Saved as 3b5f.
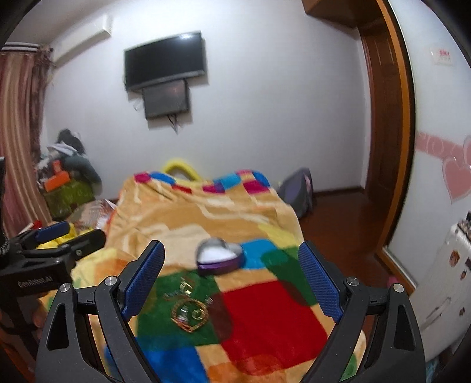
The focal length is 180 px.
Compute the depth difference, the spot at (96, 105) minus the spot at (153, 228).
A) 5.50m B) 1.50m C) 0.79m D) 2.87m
C) 0.79m
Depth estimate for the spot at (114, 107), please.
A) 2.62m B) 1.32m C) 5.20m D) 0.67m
B) 1.32m
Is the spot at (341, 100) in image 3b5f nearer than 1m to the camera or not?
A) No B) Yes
A) No
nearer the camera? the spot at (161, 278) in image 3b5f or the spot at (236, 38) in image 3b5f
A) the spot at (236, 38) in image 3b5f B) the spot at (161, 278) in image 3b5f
B) the spot at (161, 278) in image 3b5f
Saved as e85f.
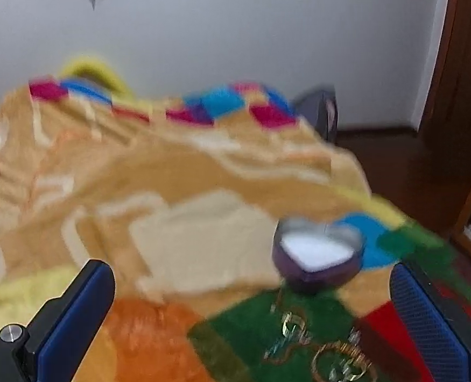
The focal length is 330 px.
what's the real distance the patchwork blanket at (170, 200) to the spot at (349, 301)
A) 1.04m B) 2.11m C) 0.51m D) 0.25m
D) 0.25m
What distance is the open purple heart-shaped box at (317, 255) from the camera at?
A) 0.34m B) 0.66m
A) 0.34m
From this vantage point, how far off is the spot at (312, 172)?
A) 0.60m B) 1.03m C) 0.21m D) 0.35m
A) 0.60m
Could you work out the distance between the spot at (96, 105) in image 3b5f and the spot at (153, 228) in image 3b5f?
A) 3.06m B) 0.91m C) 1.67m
C) 1.67m
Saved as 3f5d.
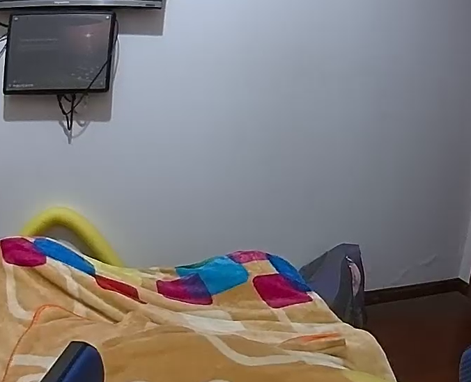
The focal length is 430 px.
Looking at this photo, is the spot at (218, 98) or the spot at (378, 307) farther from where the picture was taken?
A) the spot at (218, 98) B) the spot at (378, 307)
B) the spot at (378, 307)
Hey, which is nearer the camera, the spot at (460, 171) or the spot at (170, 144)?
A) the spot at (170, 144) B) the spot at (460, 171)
A) the spot at (170, 144)
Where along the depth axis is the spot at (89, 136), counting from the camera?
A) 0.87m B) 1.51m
B) 1.51m
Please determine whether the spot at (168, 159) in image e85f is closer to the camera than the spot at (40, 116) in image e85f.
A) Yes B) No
A) Yes
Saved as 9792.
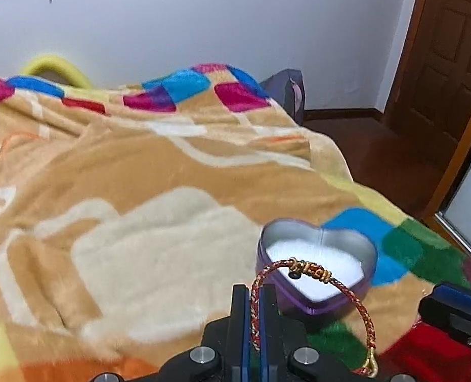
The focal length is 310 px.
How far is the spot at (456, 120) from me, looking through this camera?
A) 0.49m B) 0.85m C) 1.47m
C) 1.47m
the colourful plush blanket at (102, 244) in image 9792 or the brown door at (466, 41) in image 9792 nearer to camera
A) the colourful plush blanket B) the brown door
A) the colourful plush blanket
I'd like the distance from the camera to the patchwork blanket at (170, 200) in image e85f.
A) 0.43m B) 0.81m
A) 0.43m
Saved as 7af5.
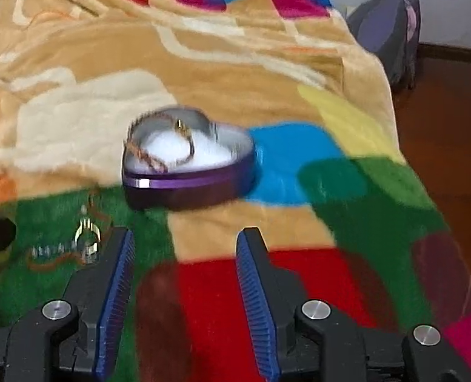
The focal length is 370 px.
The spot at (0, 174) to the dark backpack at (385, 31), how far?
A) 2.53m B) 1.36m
B) 1.36m
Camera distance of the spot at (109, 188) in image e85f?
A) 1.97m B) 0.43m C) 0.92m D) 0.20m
B) 0.43m
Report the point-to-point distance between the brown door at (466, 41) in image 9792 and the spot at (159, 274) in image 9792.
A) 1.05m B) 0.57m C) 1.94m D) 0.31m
C) 1.94m
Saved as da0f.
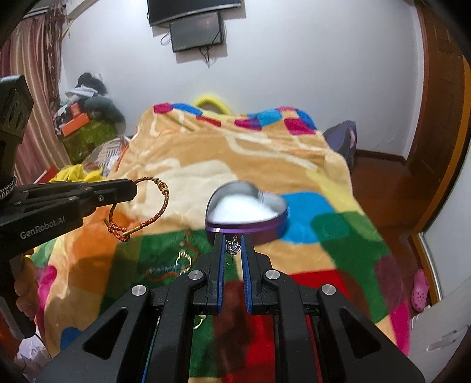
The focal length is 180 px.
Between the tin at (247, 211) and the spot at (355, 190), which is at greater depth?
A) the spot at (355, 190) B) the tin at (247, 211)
A) the spot at (355, 190)
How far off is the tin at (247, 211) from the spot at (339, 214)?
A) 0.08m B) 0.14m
B) 0.14m
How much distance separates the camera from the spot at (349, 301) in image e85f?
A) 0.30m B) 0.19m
A) 0.30m
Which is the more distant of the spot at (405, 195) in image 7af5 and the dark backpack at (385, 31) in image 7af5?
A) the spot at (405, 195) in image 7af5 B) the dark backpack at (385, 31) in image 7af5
B) the dark backpack at (385, 31) in image 7af5
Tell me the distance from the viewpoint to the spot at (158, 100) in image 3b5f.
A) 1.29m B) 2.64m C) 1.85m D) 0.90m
A) 1.29m
